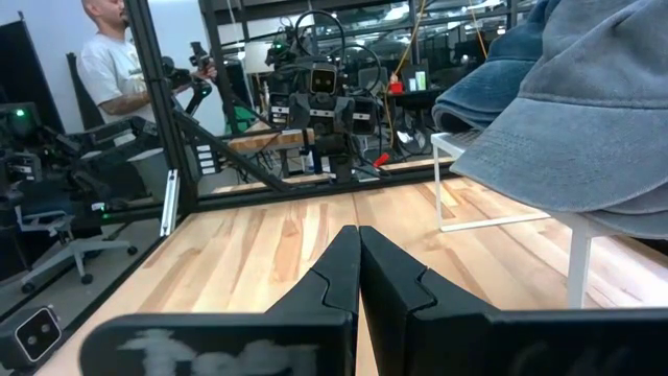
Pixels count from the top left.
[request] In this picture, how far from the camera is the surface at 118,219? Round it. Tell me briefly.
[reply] The distance between the lens and the surface at 118,219 is 0.82m.
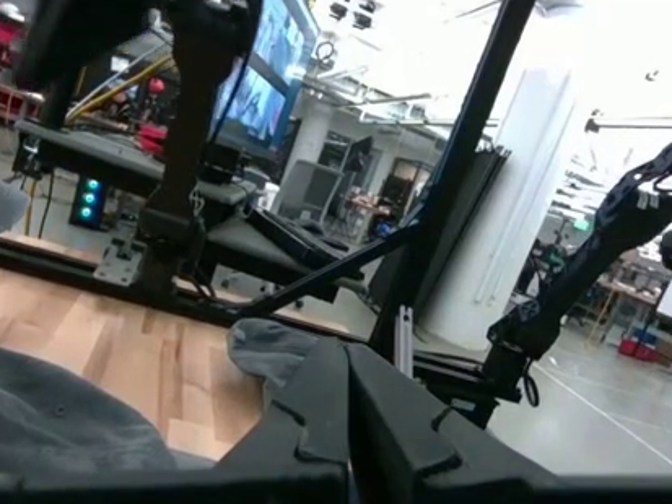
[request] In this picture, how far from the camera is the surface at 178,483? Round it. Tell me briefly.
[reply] The distance between the lens and the surface at 178,483 is 0.03m.
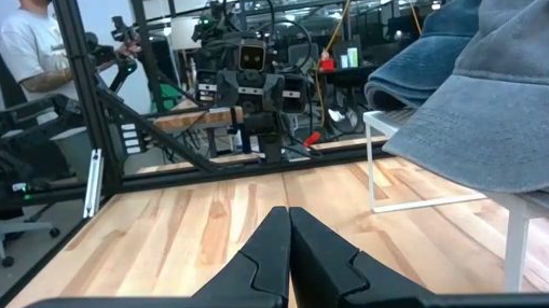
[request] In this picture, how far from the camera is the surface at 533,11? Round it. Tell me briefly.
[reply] The distance between the lens and the surface at 533,11 is 0.23m.
